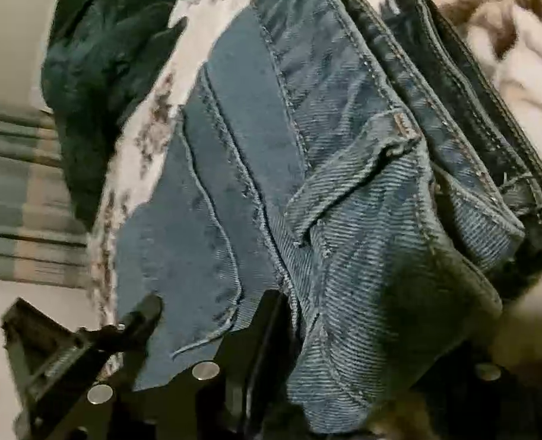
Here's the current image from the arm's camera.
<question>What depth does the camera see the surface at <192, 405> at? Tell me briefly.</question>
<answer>The camera is separated from the surface at <192, 405> by 2.8 inches.</answer>
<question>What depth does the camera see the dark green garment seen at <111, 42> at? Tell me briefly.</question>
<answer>The camera is separated from the dark green garment seen at <111, 42> by 37.9 inches.</answer>
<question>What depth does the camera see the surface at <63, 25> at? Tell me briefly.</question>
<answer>The camera is separated from the surface at <63, 25> by 45.8 inches.</answer>
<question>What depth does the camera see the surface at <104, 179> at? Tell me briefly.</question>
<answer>The camera is separated from the surface at <104, 179> by 51.9 inches.</answer>
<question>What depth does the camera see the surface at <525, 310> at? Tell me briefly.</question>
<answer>The camera is separated from the surface at <525, 310> by 5.6 inches.</answer>
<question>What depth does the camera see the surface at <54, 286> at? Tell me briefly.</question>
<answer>The camera is separated from the surface at <54, 286> by 67.4 inches.</answer>
